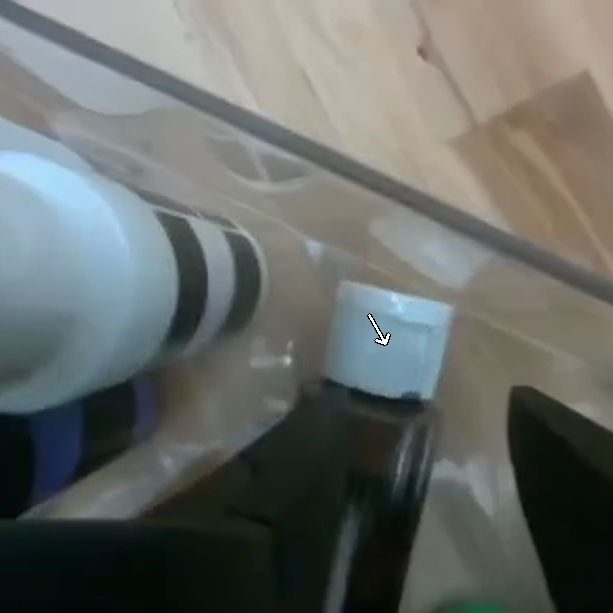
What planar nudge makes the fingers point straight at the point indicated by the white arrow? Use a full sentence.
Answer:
Centering the claw on the point indicated by the white arrow means moving it 0.011 metres left and 0.013 metres up.
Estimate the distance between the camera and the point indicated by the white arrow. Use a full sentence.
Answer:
Relative to the camera, the point indicated by the white arrow sits at a depth of 0.108 metres.
